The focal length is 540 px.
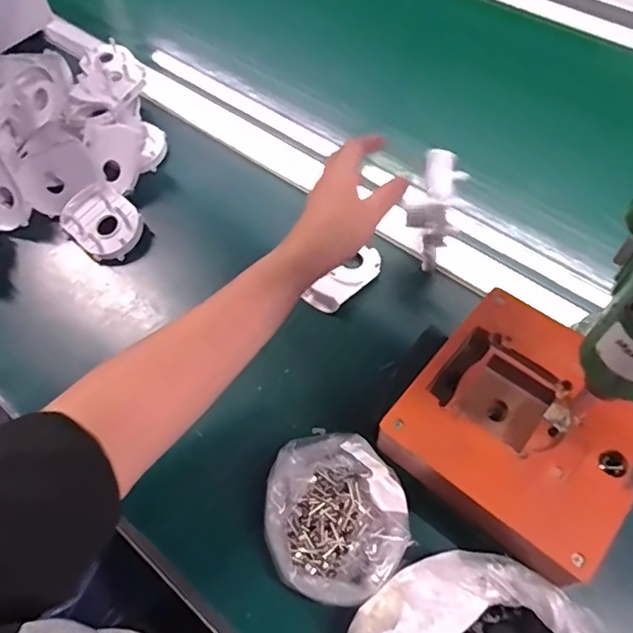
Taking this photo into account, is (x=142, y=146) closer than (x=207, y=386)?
No

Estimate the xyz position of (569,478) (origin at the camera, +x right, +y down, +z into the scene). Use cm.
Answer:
(16.0, 10.3, 34.4)

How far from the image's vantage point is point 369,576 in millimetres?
364

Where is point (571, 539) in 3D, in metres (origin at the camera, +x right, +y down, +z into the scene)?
(0.153, 0.134, 0.328)

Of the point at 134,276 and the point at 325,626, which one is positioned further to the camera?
the point at 134,276

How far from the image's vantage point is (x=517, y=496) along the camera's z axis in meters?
0.35

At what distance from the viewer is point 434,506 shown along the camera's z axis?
438 millimetres

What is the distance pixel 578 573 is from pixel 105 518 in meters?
0.28

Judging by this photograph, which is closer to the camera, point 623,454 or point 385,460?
point 623,454

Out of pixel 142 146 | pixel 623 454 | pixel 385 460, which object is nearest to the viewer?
pixel 623 454

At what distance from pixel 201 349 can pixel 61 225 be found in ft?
0.92

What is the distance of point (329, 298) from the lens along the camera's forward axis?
49.1 centimetres

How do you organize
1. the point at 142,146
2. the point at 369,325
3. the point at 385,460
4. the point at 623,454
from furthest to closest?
the point at 142,146
the point at 369,325
the point at 385,460
the point at 623,454

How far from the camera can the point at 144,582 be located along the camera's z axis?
0.54 metres

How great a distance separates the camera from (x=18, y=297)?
529mm

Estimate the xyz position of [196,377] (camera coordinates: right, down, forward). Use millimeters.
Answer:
(-85, 43, 383)

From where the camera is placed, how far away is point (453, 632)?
341 millimetres

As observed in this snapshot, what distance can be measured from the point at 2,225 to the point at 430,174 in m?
0.42

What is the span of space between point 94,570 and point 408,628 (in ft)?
1.13

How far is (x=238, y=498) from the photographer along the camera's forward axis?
430 mm

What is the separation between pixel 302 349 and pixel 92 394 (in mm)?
185

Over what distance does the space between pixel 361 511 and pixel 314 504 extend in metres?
0.03

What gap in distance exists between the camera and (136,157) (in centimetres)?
58.6
